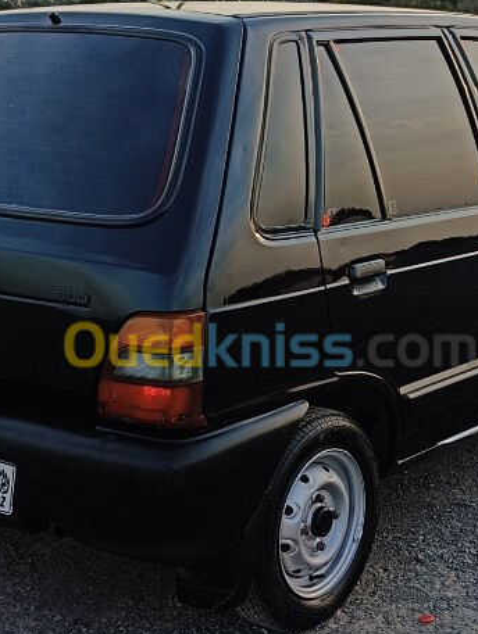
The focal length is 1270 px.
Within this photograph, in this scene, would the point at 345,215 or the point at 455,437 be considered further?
the point at 455,437

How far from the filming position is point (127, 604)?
383cm

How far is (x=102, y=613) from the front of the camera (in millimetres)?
3768

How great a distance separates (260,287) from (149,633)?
1.09 m

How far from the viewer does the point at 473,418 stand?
4.41m

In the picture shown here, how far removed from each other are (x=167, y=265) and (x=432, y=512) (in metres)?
1.88

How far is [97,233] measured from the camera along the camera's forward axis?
3.23m

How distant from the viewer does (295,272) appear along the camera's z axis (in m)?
3.44

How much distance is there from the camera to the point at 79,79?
3.49 meters

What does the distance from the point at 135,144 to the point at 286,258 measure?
1.65ft

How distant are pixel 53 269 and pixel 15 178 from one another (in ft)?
1.17

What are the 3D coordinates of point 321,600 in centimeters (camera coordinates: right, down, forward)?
(24, 83, 368)

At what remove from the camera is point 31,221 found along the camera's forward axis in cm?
335

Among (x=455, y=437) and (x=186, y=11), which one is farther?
(x=455, y=437)

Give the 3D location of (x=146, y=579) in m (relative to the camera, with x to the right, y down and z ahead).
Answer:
(-0.29, 0.83, 4.01)

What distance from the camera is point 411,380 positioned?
13.1ft

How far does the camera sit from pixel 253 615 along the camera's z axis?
3.56 meters

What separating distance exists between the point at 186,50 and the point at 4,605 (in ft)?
5.68

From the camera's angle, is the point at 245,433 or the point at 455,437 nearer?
the point at 245,433

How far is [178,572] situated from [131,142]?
1166 mm

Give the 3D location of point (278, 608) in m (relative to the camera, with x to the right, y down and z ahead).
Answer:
(0.11, 0.81, 3.53)
